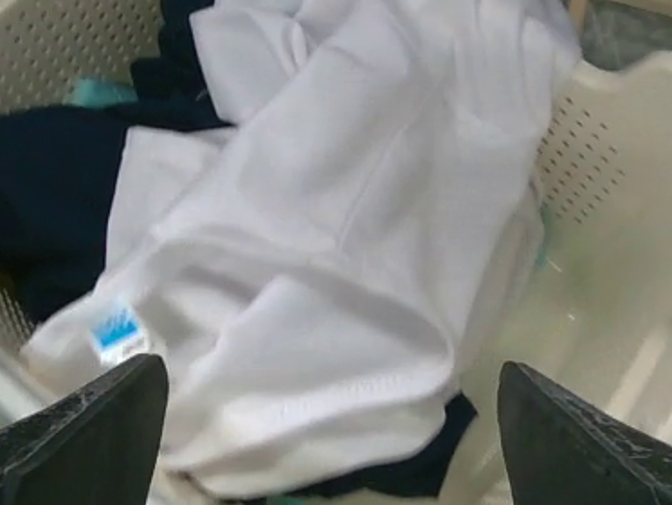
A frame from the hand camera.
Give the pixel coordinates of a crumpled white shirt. 339,192
